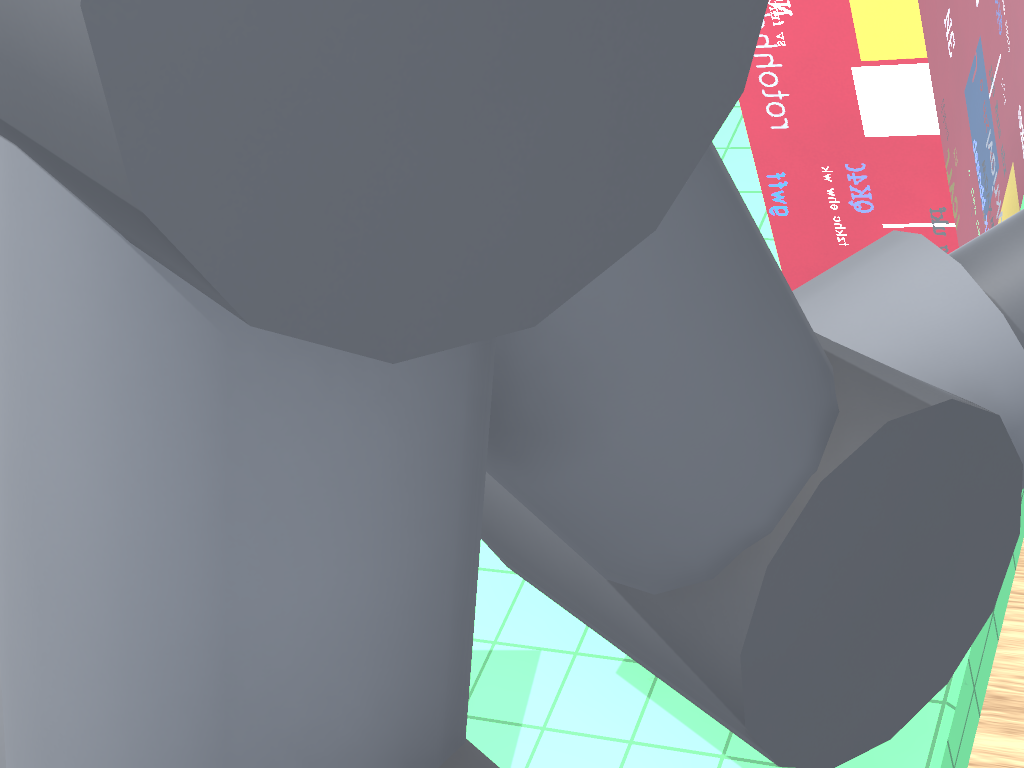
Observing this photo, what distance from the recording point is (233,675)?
237 millimetres

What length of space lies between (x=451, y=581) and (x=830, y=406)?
147 mm

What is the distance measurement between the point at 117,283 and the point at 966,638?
0.280m

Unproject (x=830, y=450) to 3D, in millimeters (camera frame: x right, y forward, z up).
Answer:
(68, 376, -14)

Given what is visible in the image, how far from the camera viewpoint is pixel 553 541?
0.424 m

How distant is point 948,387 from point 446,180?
0.236m

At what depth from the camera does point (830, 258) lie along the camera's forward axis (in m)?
0.532

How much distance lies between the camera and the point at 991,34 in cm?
54.7

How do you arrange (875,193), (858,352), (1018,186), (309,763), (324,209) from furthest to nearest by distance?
(1018,186) → (875,193) → (858,352) → (309,763) → (324,209)

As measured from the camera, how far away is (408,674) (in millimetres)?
253

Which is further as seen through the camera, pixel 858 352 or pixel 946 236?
pixel 946 236

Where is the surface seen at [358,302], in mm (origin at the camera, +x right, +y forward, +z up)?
(-17, 200, 9)

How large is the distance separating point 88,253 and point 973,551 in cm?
26.6

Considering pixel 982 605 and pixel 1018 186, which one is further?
pixel 1018 186

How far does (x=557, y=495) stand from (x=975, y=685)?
0.198 meters

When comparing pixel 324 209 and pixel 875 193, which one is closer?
pixel 324 209

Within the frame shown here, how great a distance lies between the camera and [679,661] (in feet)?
1.311

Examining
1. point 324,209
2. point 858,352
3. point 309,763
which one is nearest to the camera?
point 324,209

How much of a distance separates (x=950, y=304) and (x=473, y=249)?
23.2 centimetres

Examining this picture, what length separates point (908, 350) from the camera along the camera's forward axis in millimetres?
411

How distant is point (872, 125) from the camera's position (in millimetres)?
492

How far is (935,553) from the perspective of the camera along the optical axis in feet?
1.344

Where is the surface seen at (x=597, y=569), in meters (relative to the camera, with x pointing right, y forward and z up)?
(0.019, 0.402, -0.042)
